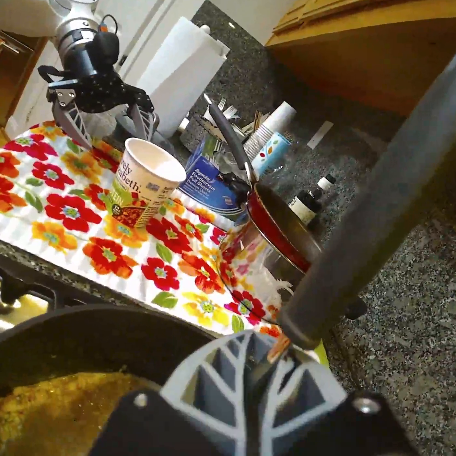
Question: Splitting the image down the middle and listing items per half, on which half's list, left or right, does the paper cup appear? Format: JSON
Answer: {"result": "left"}

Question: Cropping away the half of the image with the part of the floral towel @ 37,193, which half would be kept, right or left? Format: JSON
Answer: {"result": "right"}

